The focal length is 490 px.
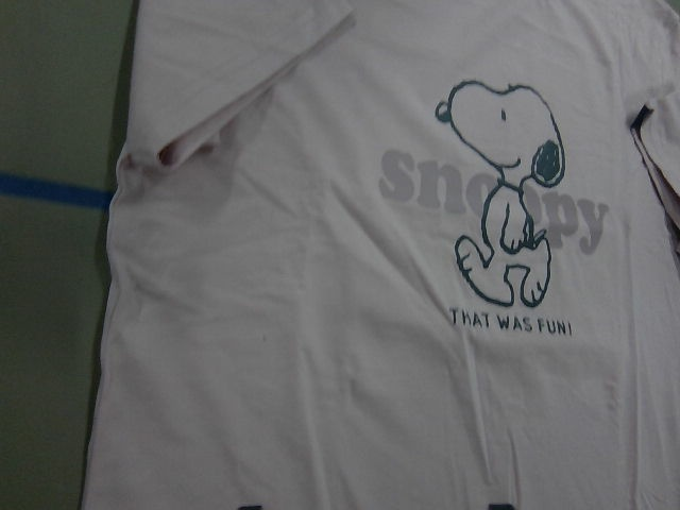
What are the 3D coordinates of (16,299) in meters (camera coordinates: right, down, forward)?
(-0.144, 0.018, 0.219)

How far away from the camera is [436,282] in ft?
1.041

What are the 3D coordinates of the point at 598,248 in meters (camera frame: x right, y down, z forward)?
(0.203, -0.008, 0.388)

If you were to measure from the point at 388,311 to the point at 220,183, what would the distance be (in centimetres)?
12.4

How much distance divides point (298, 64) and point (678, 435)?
0.418m

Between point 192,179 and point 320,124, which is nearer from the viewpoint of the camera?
point 192,179

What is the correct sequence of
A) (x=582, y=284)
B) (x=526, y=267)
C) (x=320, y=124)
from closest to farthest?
(x=320, y=124)
(x=526, y=267)
(x=582, y=284)

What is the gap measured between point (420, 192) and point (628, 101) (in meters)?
0.247

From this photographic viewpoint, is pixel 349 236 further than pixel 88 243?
Yes

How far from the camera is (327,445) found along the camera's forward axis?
0.901 feet

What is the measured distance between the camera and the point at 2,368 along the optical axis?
0.214 m

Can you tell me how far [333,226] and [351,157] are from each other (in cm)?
4.5

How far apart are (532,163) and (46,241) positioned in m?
0.319

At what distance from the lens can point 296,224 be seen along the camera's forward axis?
28.1cm

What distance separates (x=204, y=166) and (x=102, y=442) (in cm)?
14.3

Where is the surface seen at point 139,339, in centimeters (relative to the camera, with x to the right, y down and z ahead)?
(-9.7, 4.0, 23.9)

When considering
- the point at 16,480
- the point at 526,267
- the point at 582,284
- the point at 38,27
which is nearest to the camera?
the point at 16,480

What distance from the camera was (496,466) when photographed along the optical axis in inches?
12.55

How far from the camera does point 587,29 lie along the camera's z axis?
0.418 meters

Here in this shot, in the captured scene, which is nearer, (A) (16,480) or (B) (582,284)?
(A) (16,480)

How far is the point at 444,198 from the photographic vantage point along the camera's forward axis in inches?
12.93

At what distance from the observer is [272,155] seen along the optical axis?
27.9 centimetres

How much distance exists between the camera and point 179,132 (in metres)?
0.247
